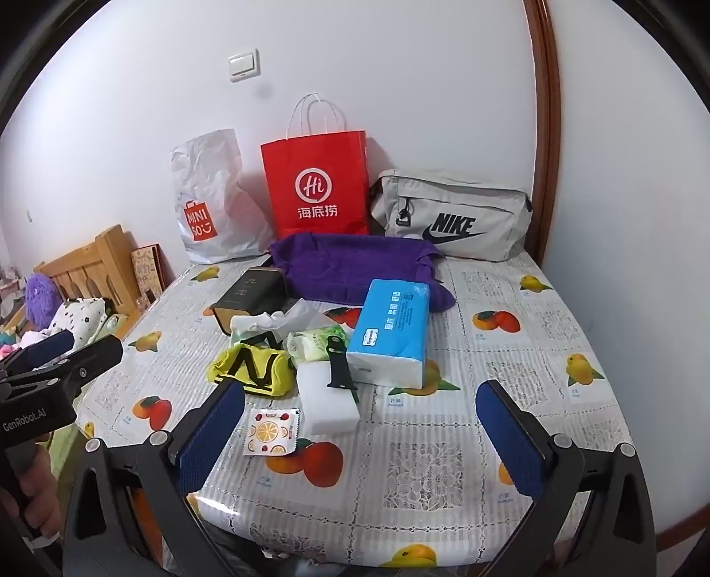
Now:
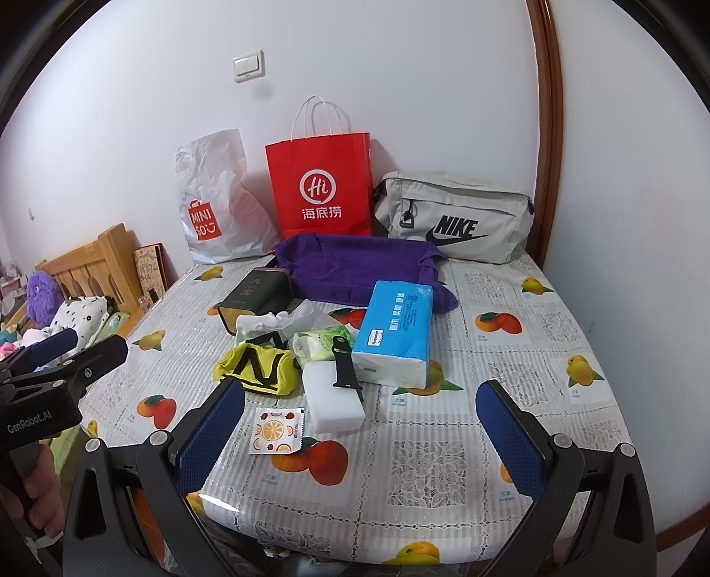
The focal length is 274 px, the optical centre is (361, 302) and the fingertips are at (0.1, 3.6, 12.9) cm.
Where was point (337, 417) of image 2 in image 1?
[331, 418]
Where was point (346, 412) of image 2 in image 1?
[341, 413]
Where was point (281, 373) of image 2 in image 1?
[275, 374]
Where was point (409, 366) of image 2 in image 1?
[405, 366]
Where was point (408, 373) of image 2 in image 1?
[404, 373]
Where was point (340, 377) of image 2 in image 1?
[334, 378]
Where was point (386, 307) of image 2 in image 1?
[382, 306]
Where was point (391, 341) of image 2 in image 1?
[387, 340]
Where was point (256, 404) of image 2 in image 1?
[251, 405]
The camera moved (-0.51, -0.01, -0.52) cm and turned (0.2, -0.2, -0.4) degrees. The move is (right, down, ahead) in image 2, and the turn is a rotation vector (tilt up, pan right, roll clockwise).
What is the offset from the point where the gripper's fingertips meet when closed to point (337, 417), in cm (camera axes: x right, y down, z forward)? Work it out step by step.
Same point in image 1: (331, 418)
Lens distortion: small
With the camera's turn undone = (331, 418) rotated by (-0.2, 0.2, 0.4) degrees = (331, 419)
Disparity in x = 331 - 337 = -6 px, too small to triangulate
Depth by eye: about 26.1 cm
Right of the camera: about -2.5 cm
Down from the camera: about 11.7 cm
Offset = (right, down, depth) - fingertips = (-2.5, 11.7, 26.1) - (0.1, 3.6, 12.9) = (-2.6, 8.1, 13.2) cm
Is that point where the fingertips would close? no
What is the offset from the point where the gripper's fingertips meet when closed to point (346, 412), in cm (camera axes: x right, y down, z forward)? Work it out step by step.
Same point in image 1: (341, 413)
Lens distortion: small
With the camera's turn undone = (341, 413) rotated by (-0.2, 0.2, 0.4) degrees = (341, 414)
Disparity in x = 341 - 346 = -5 px, too small to triangulate
Depth by eye: about 26.4 cm
Right of the camera: about -1.5 cm
Down from the camera: about 11.3 cm
Offset = (right, down, depth) - fingertips = (-1.5, 11.3, 26.4) - (0.1, 3.6, 12.9) = (-1.6, 7.7, 13.5) cm
Is that point where the fingertips would close? no
